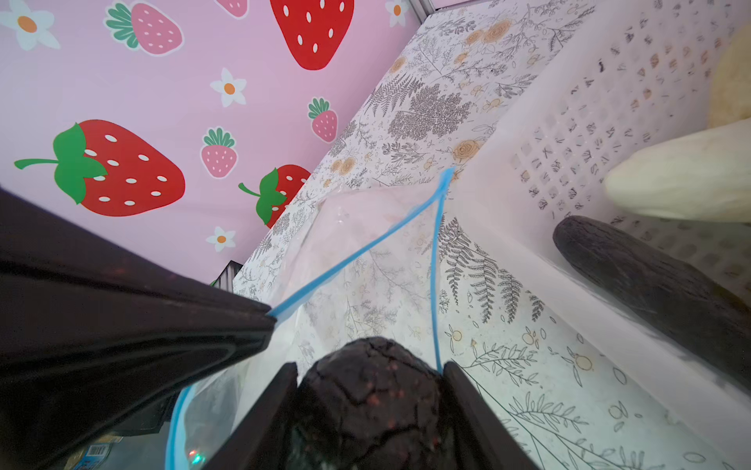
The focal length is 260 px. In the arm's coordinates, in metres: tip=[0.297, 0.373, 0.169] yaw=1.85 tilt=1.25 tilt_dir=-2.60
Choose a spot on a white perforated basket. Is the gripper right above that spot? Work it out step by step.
White perforated basket: pixel (619, 95)
Going straight down, the gripper lands at: (368, 378)
Error right in the picture ~ 0.147 m
Error up in the picture ~ 0.148 m
Picture right, in the arm's axes = (cos(yaw), sin(yaw)) = (cos(1.85), sin(1.85)) = (-0.276, 0.961)
Picture up, in the arm's axes = (-sin(yaw), cos(yaw)) = (-0.961, -0.276)
Move = error right * picture right + error up * picture up = 0.147 * (-0.276, 0.961) + 0.148 * (-0.961, -0.276) = (-0.183, 0.100) m
Target = tip + move = (0.297, 0.373) + (-0.183, 0.100) = (0.114, 0.473) m
Length of the move = sqrt((-0.183)**2 + 0.100**2) = 0.209 m
Lined up (within 0.02 m)? 0.209 >= 0.02, so no
